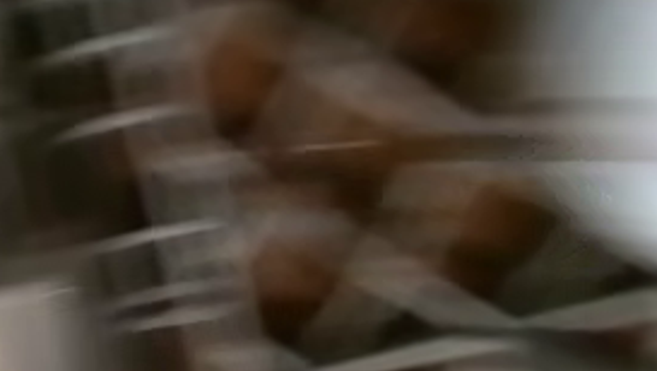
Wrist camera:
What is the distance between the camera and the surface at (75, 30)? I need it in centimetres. 20.9 centimetres
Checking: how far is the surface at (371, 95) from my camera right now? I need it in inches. 8.5 inches
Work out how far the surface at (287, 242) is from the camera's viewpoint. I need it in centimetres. 21.5 centimetres
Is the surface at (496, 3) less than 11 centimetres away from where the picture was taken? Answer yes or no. no
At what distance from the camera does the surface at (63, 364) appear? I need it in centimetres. 21.6 centimetres
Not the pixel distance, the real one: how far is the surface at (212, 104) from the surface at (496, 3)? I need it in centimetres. 7.6 centimetres
